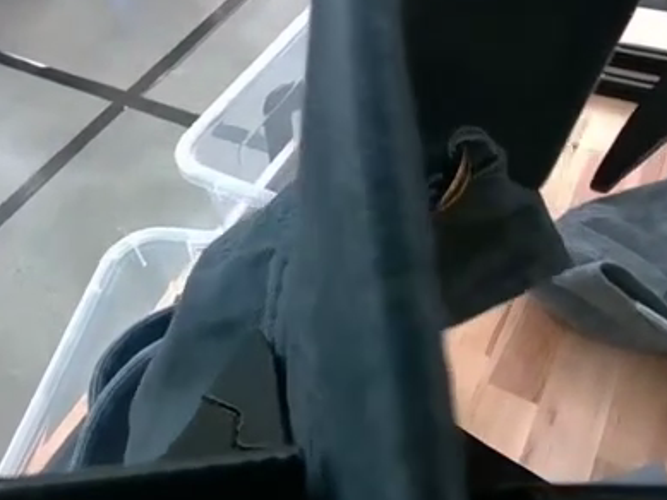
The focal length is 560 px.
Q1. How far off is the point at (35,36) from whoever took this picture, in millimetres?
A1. That's 2422 mm.

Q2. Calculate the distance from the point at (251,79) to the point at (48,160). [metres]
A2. Somewhere around 1.745 m.

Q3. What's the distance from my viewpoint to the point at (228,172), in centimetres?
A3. The point at (228,172) sits about 45.6 cm away.

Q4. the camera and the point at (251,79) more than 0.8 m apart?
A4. No

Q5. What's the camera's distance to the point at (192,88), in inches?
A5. I'd estimate 82.4 in.

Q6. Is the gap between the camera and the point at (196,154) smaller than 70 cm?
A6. Yes

